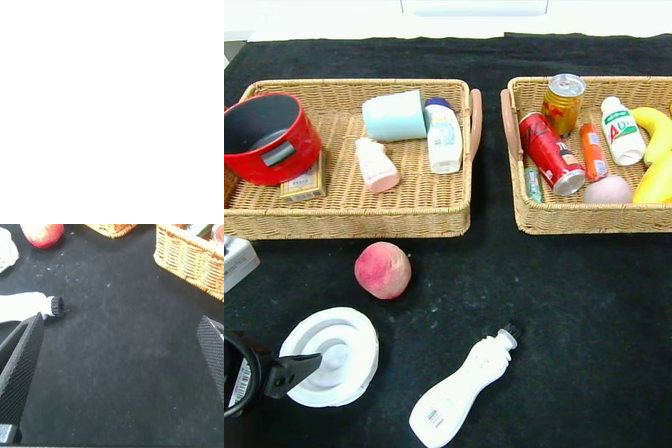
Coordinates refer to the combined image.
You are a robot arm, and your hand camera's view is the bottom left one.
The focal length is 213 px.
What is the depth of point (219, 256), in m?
0.22
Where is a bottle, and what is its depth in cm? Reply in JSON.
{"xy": [5, 309], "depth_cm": 29.5}
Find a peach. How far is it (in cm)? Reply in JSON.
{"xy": [41, 227], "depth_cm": 34.5}
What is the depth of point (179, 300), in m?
0.28
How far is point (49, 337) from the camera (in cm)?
29.1
